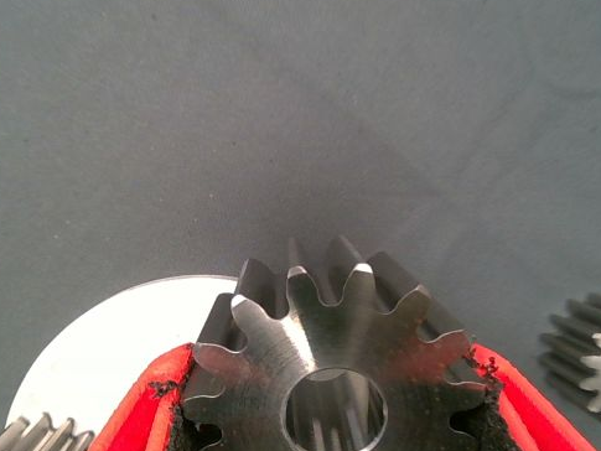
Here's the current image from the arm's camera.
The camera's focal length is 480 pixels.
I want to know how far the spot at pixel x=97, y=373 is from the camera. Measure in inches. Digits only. 6.2
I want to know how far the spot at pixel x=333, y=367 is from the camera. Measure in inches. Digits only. 2.9
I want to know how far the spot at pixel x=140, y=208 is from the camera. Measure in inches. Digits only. 6.4
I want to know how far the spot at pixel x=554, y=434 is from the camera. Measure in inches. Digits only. 2.7
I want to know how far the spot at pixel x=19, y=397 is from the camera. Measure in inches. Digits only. 6.2
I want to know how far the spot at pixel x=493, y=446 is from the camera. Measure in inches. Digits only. 2.9
